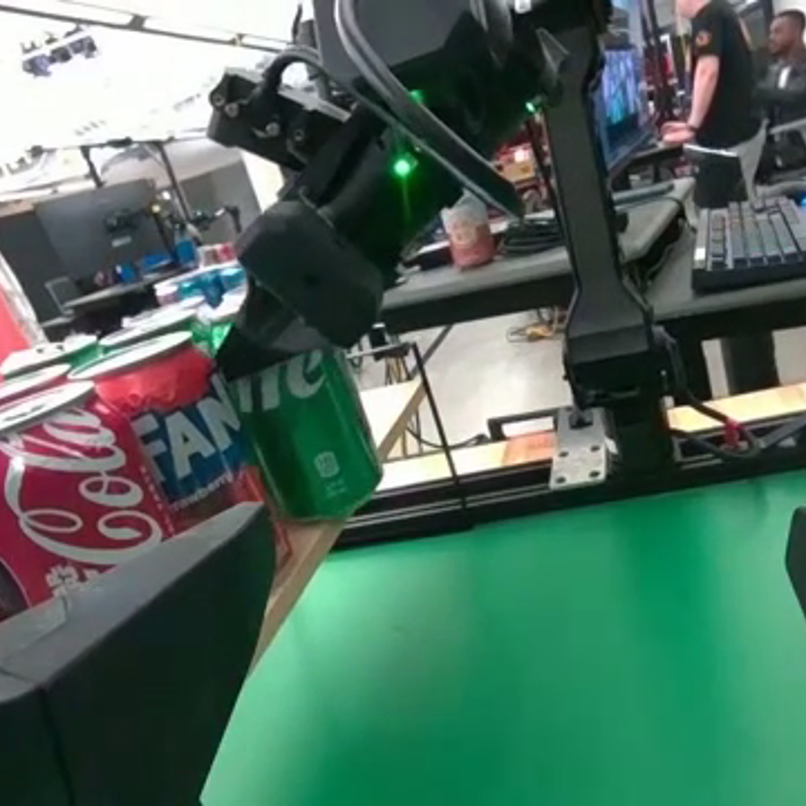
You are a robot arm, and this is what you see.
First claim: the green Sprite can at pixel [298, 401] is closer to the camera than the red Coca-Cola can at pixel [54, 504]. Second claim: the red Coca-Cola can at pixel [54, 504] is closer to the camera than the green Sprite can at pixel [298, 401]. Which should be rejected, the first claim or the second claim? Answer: The first claim
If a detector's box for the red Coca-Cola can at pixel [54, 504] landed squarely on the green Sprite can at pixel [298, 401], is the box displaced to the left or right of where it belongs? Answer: Right
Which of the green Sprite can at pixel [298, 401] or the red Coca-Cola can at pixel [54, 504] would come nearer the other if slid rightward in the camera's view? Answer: The red Coca-Cola can
